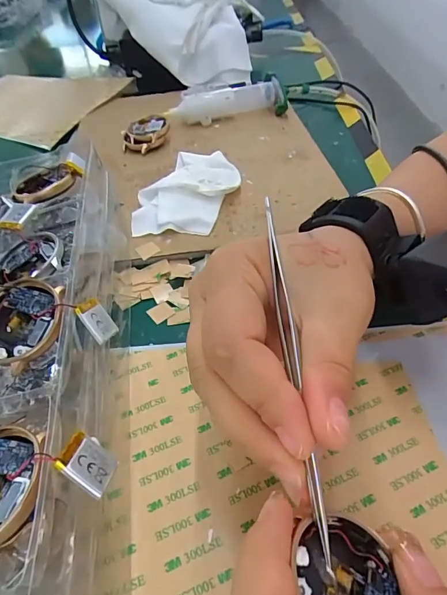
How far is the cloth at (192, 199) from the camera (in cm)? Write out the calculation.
Edge pixels: (139, 190), (235, 190)
Physical size ≈ 8.3 cm
Apparent size = 235 - 139 = 96 px
Focal length ≈ 400 px
Distance from the camera = focal length · physical size / apparent size = 400 · 8.3 / 96 = 34.6 cm
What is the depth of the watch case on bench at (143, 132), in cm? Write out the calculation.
Edge pixels: (122, 147), (169, 124)
Physical size ≈ 5.5 cm
Apparent size = √((169 - 122)² + (147 - 124)²) = 52 px
Distance from the camera = focal length · physical size / apparent size = 400 · 5.5 / 52 = 42.3 cm
